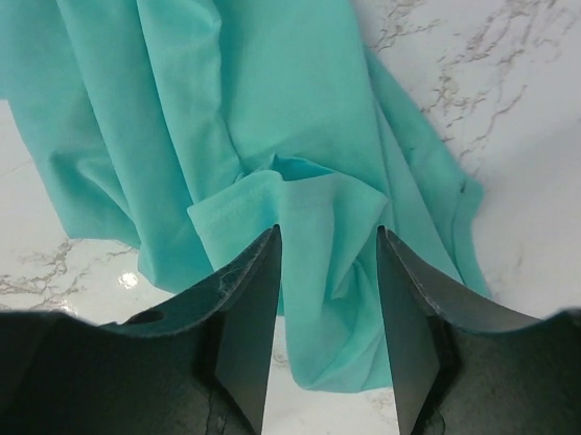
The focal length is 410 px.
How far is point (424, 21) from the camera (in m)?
0.260
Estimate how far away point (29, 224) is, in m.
0.280
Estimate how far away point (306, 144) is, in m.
0.254
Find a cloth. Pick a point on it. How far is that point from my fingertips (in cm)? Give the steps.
Where the fingertips would meet: at (327, 242), depth ≈ 14.9 cm
Cloth: at (203, 101), depth ≈ 23.6 cm
Forward = object depth - fingertip depth = 23.6 - 14.9 = 8.7 cm
Right of the fingertips ≈ -7.3 cm
Down from the fingertips ≈ -6.9 cm
Distance = sqrt(forward^2 + right^2 + down^2) = sqrt(8.7^2 + (-7.3)^2 + (-6.9)^2) = 13.3 cm
